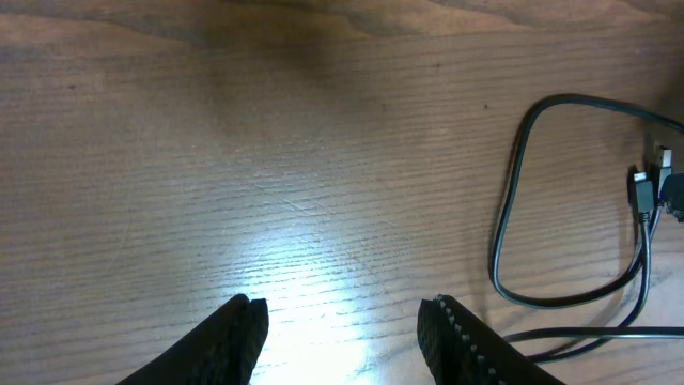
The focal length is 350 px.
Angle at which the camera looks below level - 73 degrees
